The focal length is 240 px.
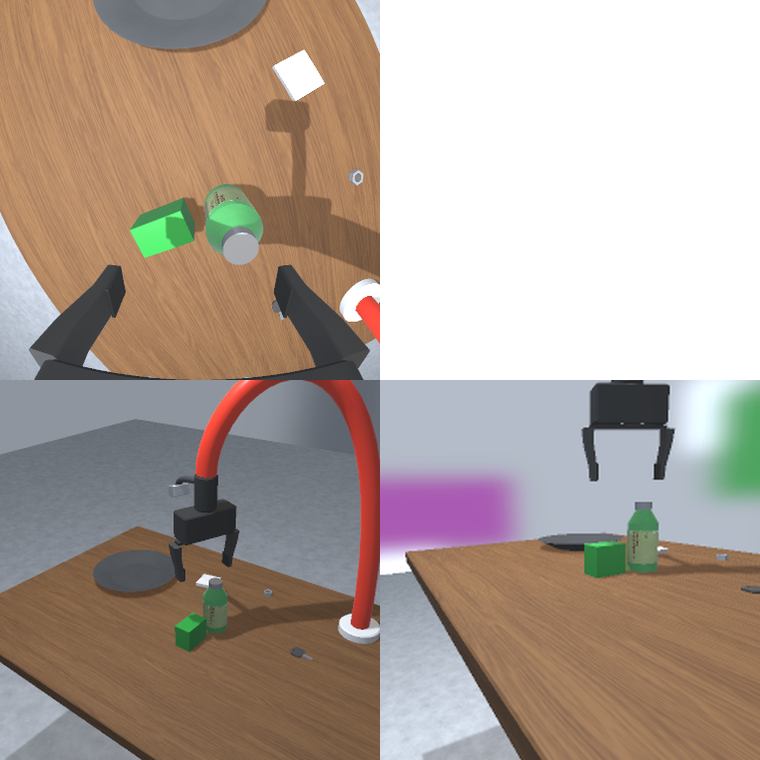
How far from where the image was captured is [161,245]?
0.881 feet

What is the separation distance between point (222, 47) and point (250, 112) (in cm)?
8.9

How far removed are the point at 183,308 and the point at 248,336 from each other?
136mm

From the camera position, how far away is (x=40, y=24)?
25.7 centimetres

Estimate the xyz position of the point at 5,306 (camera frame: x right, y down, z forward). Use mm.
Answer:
(-1564, 976, 1462)

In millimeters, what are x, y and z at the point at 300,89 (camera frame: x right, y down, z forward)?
(137, -126, 263)

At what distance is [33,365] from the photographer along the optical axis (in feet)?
5.466

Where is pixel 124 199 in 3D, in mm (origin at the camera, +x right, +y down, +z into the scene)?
(-86, 12, 314)

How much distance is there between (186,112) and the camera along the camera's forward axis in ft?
0.935

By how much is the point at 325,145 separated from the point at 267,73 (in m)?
0.124

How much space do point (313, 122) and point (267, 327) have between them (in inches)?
13.33

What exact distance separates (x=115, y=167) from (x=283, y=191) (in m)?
0.223

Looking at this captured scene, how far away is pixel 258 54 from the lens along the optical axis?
263 mm

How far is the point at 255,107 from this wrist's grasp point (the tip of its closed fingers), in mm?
219

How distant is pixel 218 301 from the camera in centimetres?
34.8

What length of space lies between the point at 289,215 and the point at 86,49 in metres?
0.358

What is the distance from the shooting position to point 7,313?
1.482 metres

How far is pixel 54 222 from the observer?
0.328 m

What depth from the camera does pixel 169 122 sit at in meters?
0.289
